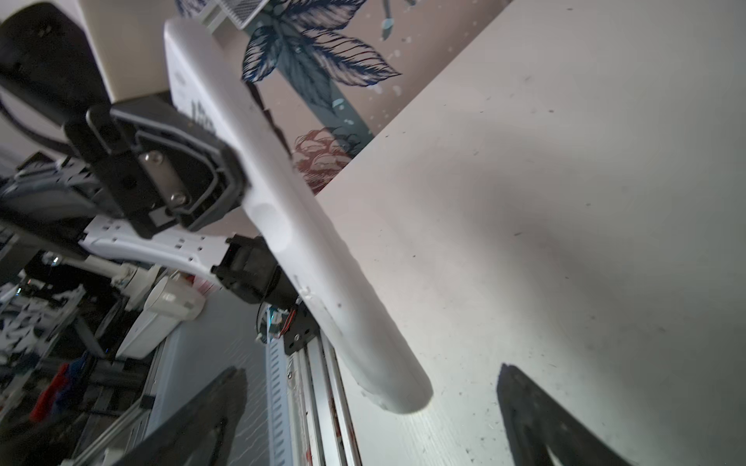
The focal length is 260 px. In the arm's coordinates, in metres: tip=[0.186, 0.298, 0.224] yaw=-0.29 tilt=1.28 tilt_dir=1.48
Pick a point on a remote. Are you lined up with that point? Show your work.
Remote: pixel (323, 262)
Where the gripper would land if lowered straight down: (416, 399)
Error right in the picture ~ -0.007 m
Error up in the picture ~ 0.037 m
Picture right, in the arm's axes = (cos(yaw), sin(yaw)) = (cos(-0.29), sin(-0.29)) = (0.958, -0.286)
Picture up, in the arm's axes = (-sin(yaw), cos(yaw)) = (0.286, 0.958)
Move = error right * picture right + error up * picture up = -0.007 * (0.958, -0.286) + 0.037 * (0.286, 0.958) = (0.004, 0.037) m
New position = tip + move = (0.186, 0.298) + (0.004, 0.037) = (0.190, 0.335) m
Distance to move = sqrt(0.004**2 + 0.037**2) = 0.037 m
Lined up (within 0.02 m)? 0.037 >= 0.02, so no
